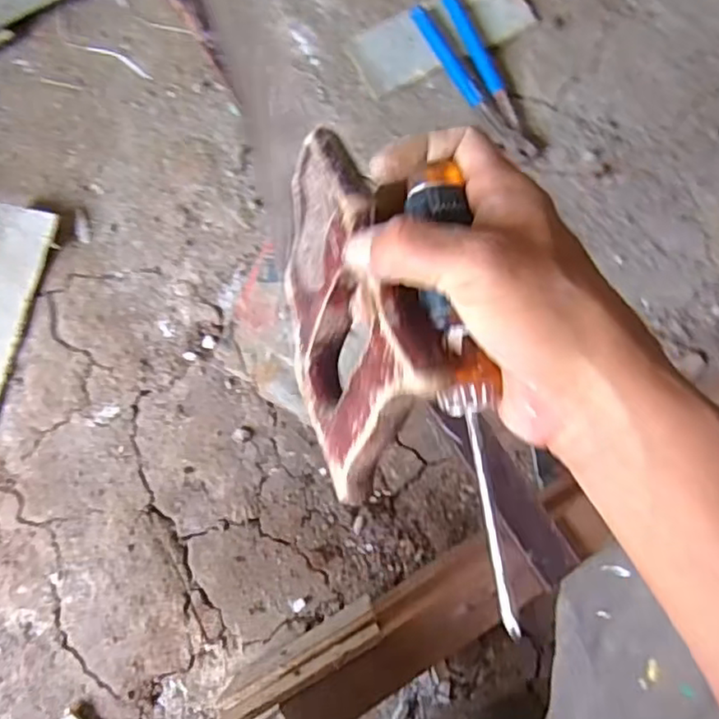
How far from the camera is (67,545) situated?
25.67 inches

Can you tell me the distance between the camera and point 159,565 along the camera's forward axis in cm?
64.6

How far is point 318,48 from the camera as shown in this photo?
0.769 m

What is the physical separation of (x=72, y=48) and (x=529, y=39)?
21.75 inches

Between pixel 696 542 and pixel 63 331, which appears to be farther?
pixel 63 331

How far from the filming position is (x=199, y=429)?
2.218 ft

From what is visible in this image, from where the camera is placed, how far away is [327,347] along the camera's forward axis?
1.043 feet

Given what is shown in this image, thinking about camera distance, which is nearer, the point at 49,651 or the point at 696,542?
the point at 696,542

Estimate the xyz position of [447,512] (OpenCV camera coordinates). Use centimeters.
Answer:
(9.2, 16.1, 68.6)

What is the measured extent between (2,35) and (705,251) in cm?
85.6

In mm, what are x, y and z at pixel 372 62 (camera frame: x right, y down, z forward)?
(15, -355, 763)

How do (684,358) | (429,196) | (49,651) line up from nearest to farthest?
(429,196) → (49,651) → (684,358)

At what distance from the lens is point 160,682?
2.072 ft

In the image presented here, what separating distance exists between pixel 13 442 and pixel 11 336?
0.113 meters

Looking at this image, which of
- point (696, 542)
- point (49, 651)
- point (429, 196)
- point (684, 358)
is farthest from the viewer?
point (684, 358)

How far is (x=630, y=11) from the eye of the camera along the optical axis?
780 mm

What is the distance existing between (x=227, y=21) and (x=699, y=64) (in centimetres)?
56.7

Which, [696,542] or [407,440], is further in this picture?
[407,440]

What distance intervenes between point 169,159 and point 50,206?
5.74 inches

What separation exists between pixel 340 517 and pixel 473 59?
537mm

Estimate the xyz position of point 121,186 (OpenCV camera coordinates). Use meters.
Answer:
(-0.276, -0.201, 0.739)

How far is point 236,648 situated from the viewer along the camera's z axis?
2.080ft

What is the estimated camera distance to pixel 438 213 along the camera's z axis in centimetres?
26.7
